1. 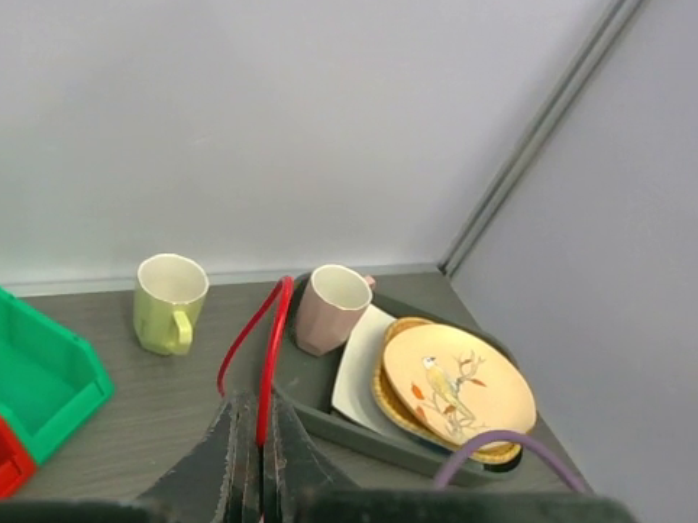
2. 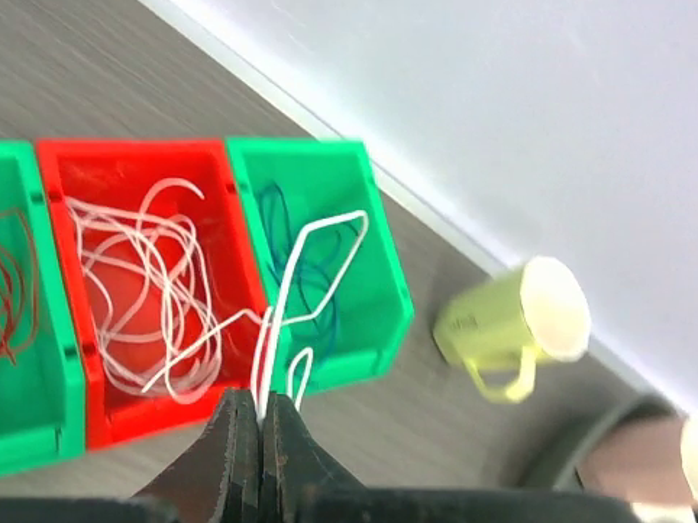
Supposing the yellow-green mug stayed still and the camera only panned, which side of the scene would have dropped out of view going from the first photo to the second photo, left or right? Right.
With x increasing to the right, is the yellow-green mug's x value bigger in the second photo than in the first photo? Yes.
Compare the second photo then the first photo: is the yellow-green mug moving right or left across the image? Left.
